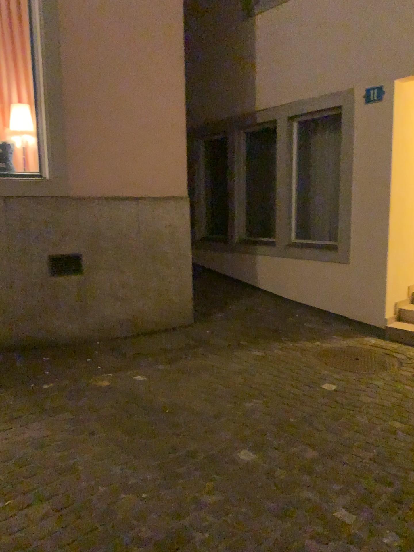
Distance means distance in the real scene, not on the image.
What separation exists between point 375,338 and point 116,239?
2.80 metres

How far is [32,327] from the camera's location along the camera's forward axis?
4.20 meters

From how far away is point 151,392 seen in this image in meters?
3.25

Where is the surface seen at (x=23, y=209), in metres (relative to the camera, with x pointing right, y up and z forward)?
(-1.62, 0.54, 4.07)

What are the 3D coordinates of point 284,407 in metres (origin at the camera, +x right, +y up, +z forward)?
(0.53, -0.93, 3.09)

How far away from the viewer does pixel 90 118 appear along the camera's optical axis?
432 centimetres

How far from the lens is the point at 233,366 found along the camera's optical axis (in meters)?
3.81

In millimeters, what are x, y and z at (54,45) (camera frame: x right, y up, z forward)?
(-1355, 2000, 4082)

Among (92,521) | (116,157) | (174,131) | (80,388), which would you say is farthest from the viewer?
(174,131)

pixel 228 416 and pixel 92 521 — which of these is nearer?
pixel 92 521

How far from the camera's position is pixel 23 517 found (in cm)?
197

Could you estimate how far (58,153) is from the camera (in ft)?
13.8

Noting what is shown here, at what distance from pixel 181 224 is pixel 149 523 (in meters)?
3.38

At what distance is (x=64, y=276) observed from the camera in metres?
4.32

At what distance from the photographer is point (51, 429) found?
267 cm

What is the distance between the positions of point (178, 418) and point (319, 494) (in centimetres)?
99

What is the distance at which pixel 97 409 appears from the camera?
2.94m

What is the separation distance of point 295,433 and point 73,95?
11.3 ft

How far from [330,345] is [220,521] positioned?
2.70m

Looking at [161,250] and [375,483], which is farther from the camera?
[161,250]

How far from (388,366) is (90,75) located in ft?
12.2

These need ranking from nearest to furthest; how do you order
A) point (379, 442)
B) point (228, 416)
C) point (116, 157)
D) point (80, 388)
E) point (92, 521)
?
1. point (92, 521)
2. point (379, 442)
3. point (228, 416)
4. point (80, 388)
5. point (116, 157)
